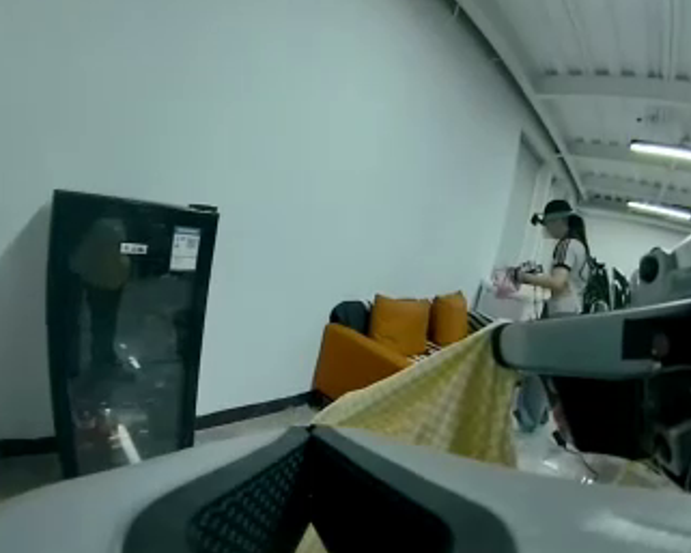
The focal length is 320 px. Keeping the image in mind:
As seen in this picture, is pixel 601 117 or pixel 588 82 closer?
pixel 588 82

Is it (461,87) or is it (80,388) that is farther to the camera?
(461,87)

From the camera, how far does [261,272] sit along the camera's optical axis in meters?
1.414

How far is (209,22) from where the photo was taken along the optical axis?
0.950 metres

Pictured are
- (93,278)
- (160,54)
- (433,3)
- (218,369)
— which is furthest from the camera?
(433,3)

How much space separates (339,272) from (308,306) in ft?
0.827

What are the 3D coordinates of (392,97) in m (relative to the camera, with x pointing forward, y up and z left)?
(1.697, 1.006, -0.281)

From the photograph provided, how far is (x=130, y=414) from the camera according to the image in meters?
0.731

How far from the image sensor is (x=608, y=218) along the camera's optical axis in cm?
484.1

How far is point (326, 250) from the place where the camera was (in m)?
1.651

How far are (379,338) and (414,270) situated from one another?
666 millimetres

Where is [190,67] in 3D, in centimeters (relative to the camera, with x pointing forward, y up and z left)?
(96.2, 75.4, 54.2)

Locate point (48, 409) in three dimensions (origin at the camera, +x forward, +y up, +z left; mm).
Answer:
(865, -505, 1072)

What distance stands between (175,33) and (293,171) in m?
0.730

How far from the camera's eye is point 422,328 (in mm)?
2056

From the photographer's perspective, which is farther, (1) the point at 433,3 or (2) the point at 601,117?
(2) the point at 601,117

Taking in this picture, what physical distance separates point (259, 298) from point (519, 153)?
3457mm

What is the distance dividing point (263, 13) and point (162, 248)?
1.084 meters

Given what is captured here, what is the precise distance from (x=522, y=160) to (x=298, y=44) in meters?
3.278

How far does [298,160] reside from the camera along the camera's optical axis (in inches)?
54.73

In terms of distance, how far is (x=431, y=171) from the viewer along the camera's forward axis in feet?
6.953

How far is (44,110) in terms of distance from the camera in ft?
2.217

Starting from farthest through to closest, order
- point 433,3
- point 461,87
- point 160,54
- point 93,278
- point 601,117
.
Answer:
point 601,117
point 461,87
point 433,3
point 160,54
point 93,278
